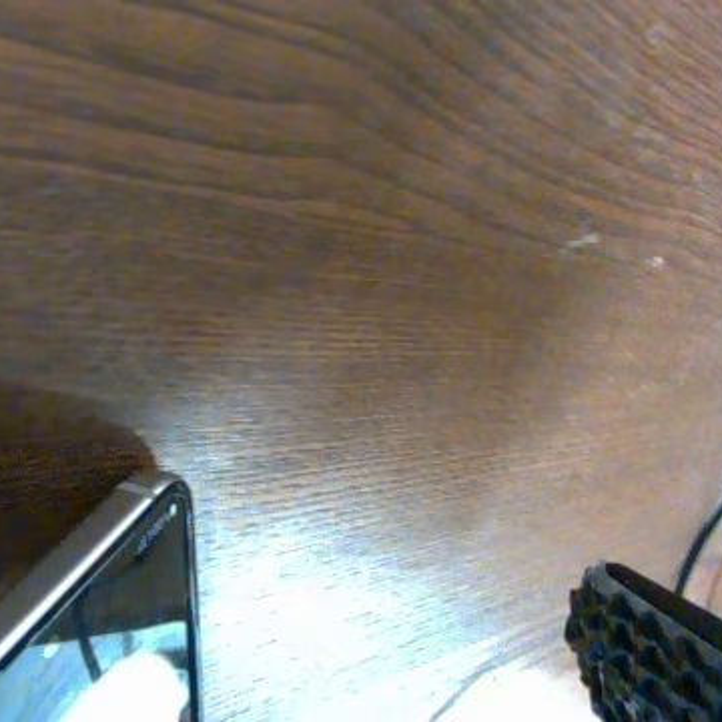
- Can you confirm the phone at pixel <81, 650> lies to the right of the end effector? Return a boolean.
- False
